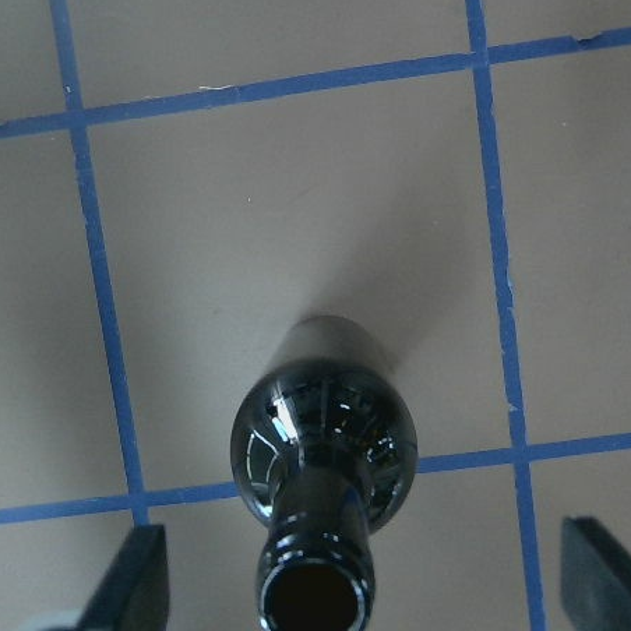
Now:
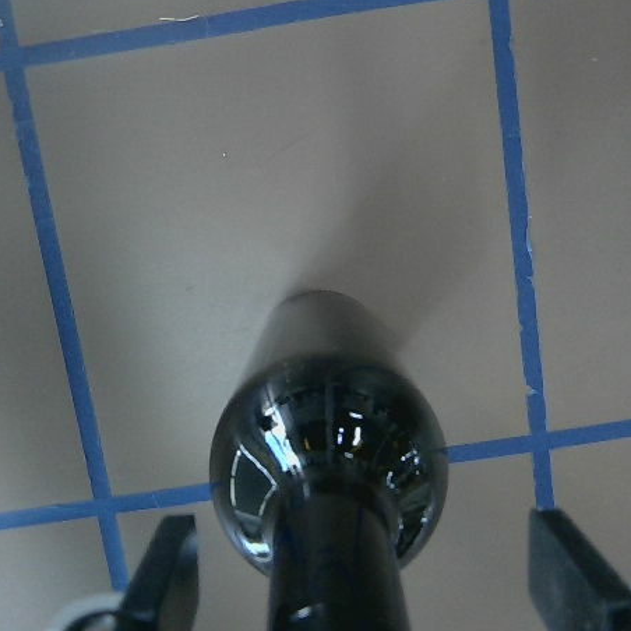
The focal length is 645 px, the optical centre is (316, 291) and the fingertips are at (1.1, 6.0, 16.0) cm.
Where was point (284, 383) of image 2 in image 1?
[289, 380]
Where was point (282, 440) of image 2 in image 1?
[285, 421]
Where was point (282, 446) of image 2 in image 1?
[285, 424]
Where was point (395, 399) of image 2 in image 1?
[378, 398]
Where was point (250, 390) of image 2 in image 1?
[262, 386]
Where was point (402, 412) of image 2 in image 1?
[383, 408]
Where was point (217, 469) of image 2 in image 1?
[236, 453]
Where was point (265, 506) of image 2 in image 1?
[270, 473]
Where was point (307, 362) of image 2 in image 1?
[309, 364]
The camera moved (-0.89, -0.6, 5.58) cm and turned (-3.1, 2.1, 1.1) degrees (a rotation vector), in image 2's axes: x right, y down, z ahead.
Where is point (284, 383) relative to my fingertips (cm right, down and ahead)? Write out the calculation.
Match in image 1: (289, 380)
Lens distortion: small
Corrected for the turn = (289, 380) rotated by (3.1, -2.1, -1.1) degrees = (267, 346)
Disparity in y = 346 - 383 = -37 px
Pixels from centre = 346 - 291 = 55 px
Depth = (focal length * move down - pixels from centre * move ahead) / disparity = (645 * (-0.6) - 55 * 5.58) / (-37) = (-387 - 306.9) / (-37) = -693.9 / (-37) = 18.8 cm
Right of the camera = (x - centre x) * depth / focal length = (284 - 316) * 18.8 / 645 = -0.9 cm
Down from the camera = (y - centre y) * depth / focal length = (383 - 291) * 18.8 / 645 = 2.7 cm
From the fingertips = (right, down, depth) - fingertips = (-0.9, 2.7, 18.8) - (1.1, 6.0, 16.0) = (-2.0, -3.3, 2.8) cm
Between the fingers? no
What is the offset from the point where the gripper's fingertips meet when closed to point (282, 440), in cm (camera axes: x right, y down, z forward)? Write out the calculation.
Match in image 1: (285, 421)
Lens distortion: small
Corrected for the turn = (285, 421) rotated by (3.1, -2.1, -1.1) degrees = (264, 386)
Disparity in y = 386 - 440 = -54 px
Pixels from centre = 386 - 291 = 95 px
Depth = (focal length * move down - pixels from centre * move ahead) / disparity = (645 * (-0.6) - 95 * 5.58) / (-54) = (-387 - 530.1) / (-54) = -917.1 / (-54) = 17.0 cm
Right of the camera = (x - centre x) * depth / focal length = (282 - 316) * 17.0 / 645 = -0.9 cm
Down from the camera = (y - centre y) * depth / focal length = (440 - 291) * 17.0 / 645 = 3.9 cm
From the fingertips = (right, down, depth) - fingertips = (-0.9, 3.9, 17.0) - (1.1, 6.0, 16.0) = (-2.0, -2.1, 1.0) cm
Between the fingers? no
